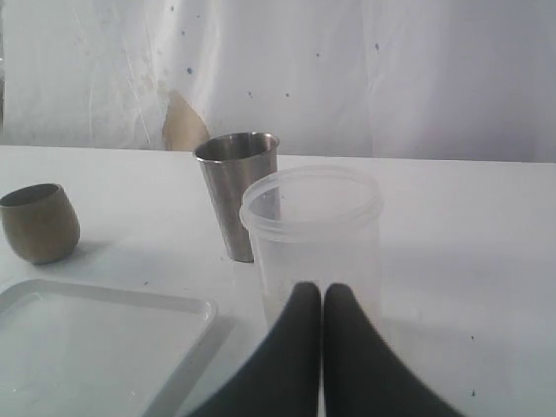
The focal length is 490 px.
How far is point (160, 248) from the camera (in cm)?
58.9
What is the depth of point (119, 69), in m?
0.94
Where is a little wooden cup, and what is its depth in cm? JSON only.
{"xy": [39, 222], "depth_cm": 55.2}
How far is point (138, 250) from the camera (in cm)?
58.9
